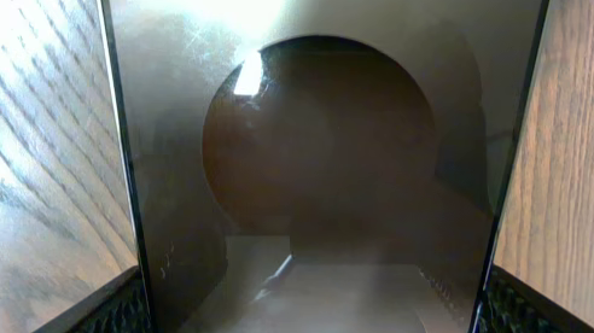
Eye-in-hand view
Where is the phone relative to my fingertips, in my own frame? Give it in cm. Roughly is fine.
0 to the right, 6 up, 1 forward
